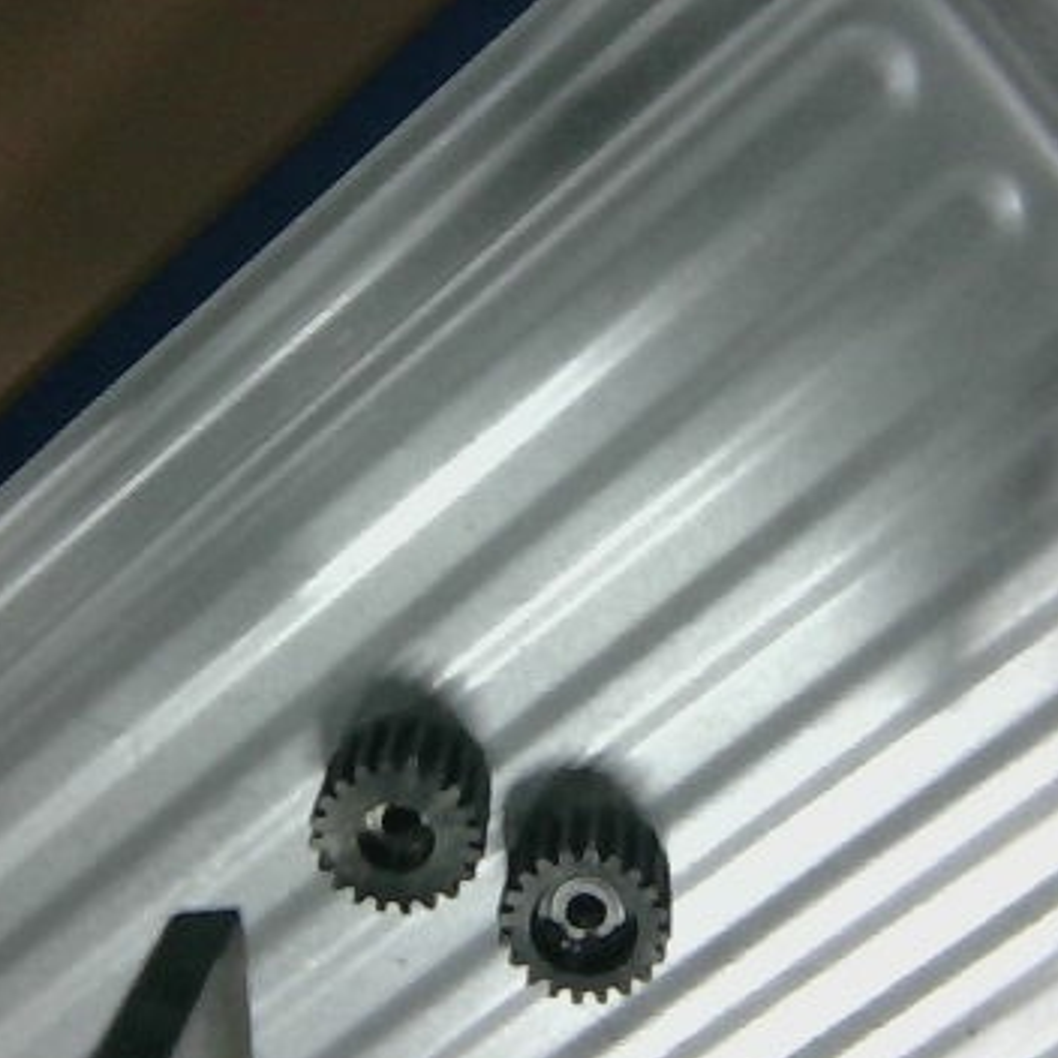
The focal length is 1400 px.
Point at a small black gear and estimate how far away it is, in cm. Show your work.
Pixel: (404, 804)
Edges: (389, 901), (413, 713)
Apparent size = sqrt((413 - 389)**2 + (901 - 713)**2) = 190 px
True size ~ 2.3 cm
Distance from the camera = focal length * true size / apparent size = 1400 * 2.3 / 190 = 16.9 cm
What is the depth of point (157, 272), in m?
0.169
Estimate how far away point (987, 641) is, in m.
0.173
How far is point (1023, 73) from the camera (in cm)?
15.8
